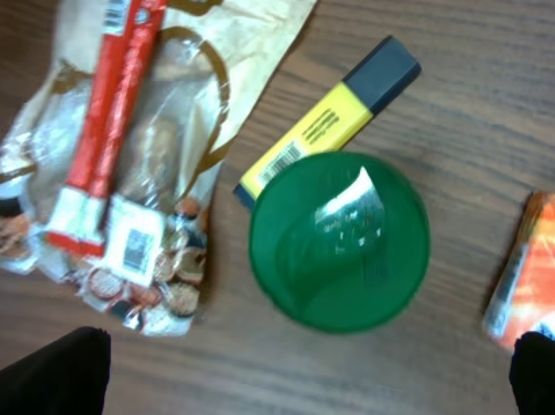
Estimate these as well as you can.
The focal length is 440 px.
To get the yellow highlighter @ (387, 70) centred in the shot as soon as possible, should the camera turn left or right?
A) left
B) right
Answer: B
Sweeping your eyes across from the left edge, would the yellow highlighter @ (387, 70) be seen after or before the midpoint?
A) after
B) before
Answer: A
